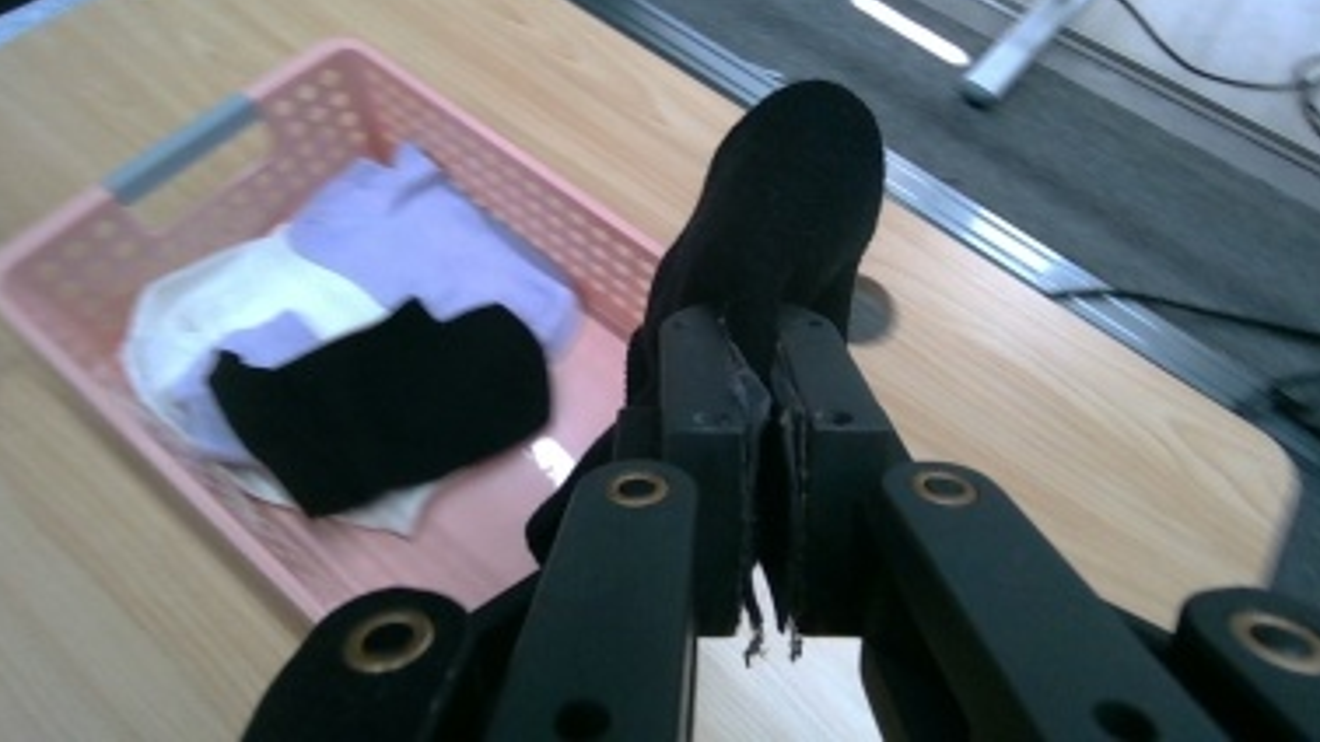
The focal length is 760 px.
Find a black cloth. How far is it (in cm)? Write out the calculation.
Pixel: (414, 397)
Endpoints: (242, 444), (545, 359)
Size in pixels = √((545 − 242)² + (444 − 359)²) = 315 px
Real size ≈ 14.6 cm
Distance = focal length × real size / size in pixels = 760 × 14.6 / 315 = 35.2 cm
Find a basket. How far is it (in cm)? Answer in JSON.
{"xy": [337, 106], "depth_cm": 43.4}
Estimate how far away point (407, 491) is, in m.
0.372
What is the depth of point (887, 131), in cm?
137.7
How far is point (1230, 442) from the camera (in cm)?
42.5
